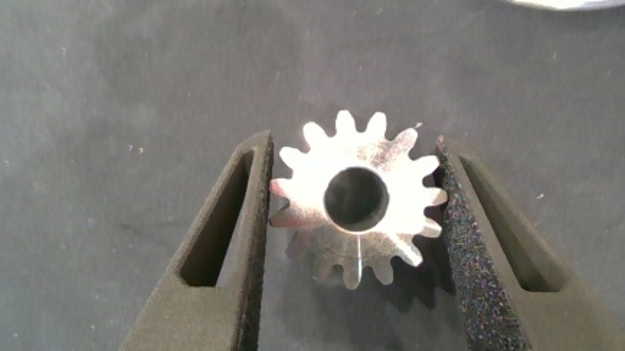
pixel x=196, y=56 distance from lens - 15.4 centimeters.
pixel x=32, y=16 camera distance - 15.9 centimeters.
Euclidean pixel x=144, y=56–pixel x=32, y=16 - 4.3 centimeters.
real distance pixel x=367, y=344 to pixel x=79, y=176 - 10.8 centimeters.
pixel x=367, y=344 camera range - 14.5 centimeters.
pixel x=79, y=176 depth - 15.5 centimeters.
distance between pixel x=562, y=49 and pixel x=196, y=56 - 11.7 centimeters.
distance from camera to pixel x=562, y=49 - 14.5 centimeters.
